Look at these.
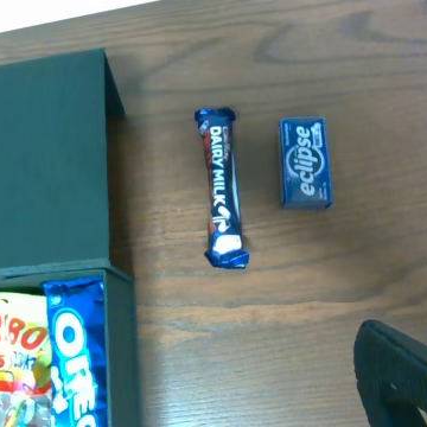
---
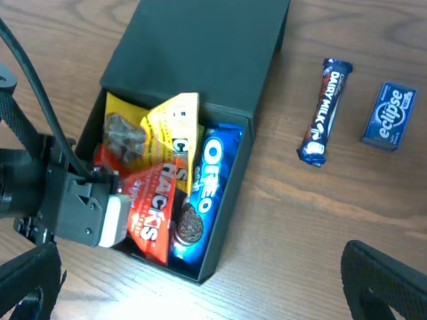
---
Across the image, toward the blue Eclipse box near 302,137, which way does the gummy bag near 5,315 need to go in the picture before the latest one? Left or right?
right
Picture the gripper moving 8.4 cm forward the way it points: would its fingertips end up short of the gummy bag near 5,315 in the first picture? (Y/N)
Y.
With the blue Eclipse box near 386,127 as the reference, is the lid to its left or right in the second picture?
left
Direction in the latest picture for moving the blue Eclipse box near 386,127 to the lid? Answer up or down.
up
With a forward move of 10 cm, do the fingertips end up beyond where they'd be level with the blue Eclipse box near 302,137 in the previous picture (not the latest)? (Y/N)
N.
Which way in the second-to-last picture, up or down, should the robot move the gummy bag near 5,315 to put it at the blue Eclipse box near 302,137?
up
